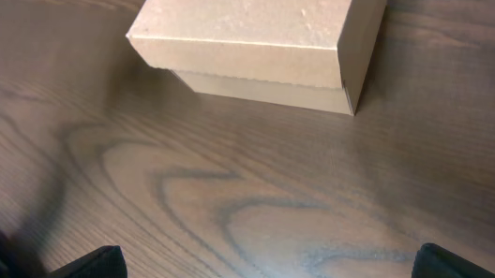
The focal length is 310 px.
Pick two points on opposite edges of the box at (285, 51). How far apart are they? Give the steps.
True size ~ 21.4 cm
Edge pixels: (138, 51), (371, 51)
Apparent size = 371 - 138 = 233 px
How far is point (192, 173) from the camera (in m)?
0.328
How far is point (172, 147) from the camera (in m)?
0.350
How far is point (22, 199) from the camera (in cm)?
41.8
